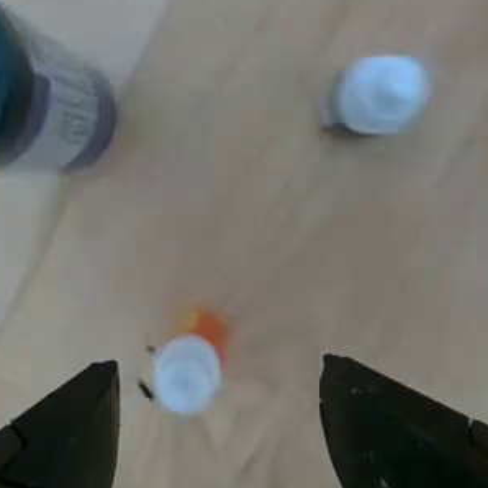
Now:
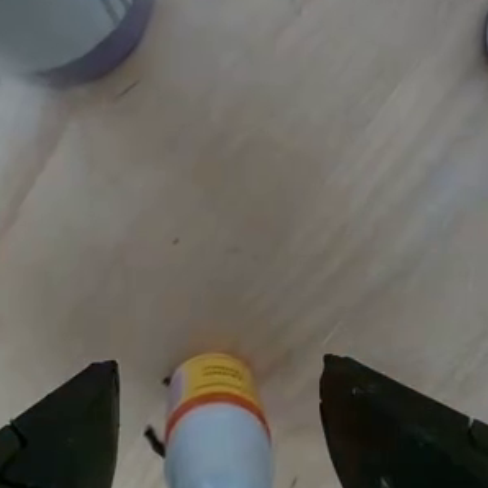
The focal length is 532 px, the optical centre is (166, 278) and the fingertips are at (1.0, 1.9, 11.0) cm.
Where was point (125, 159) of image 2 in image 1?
[116, 205]
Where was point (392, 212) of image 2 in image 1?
[288, 217]
